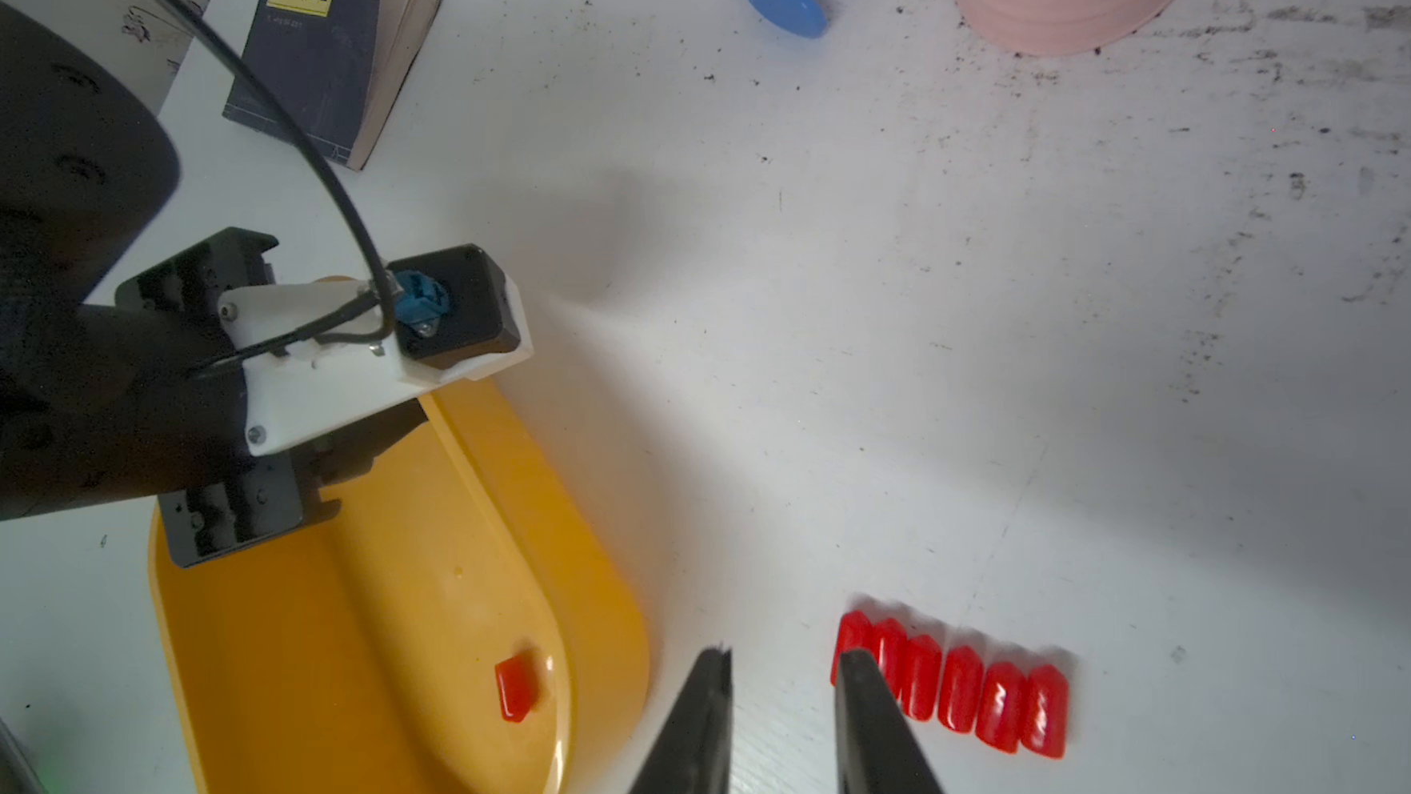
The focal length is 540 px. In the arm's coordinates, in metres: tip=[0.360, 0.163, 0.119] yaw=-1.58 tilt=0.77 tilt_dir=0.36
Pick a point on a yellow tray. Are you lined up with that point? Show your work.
Yellow tray: pixel (338, 637)
Going straight down, the gripper lands at: (873, 595)
Error right in the image ≈ -0.260 m
Error up in the image ≈ -0.029 m
Image right, in the arm's axes = (cos(yaw), sin(yaw)) = (cos(-1.58), sin(-1.58)) = (-0.009, -1.000)
Image up, in the arm's axes = (-sin(yaw), cos(yaw)) = (1.000, -0.009)
Move = error right × image right + error up × image up = -0.260 × (-0.009, -1.000) + (-0.029) × (1.000, -0.009) = (-0.027, 0.260) m
Target = tip + move = (0.360, 0.163) + (-0.027, 0.260) = (0.333, 0.423) m
Length of the move = √((-0.027)² + 0.260²) = 0.261 m
Lined up (within 0.02 m)? 0.261 ≥ 0.02, so no
